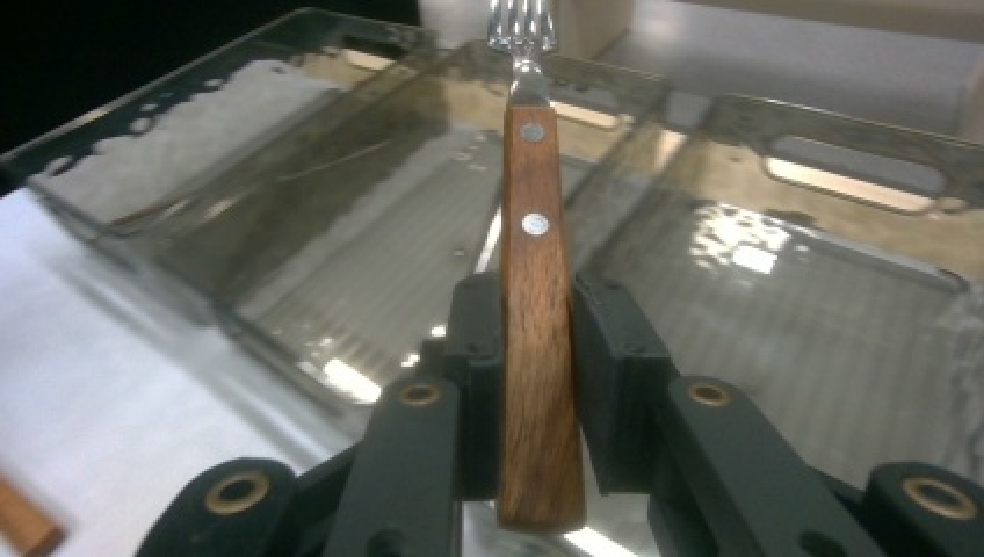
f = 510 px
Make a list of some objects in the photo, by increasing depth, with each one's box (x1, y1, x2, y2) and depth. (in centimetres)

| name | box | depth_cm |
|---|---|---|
| brown wooden handle | [497, 107, 585, 531] | 9.0 |
| clear plastic tray | [569, 97, 984, 485] | 29.0 |
| clear plastic tray | [0, 9, 432, 255] | 36.5 |

